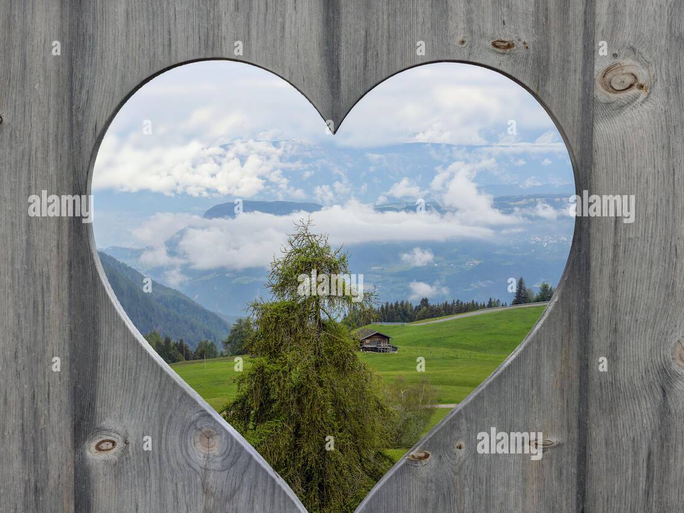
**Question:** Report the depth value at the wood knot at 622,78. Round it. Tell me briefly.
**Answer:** Approximately 42 centimeters.

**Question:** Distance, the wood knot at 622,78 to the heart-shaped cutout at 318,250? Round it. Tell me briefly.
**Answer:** The distance is about 30 centimeters.

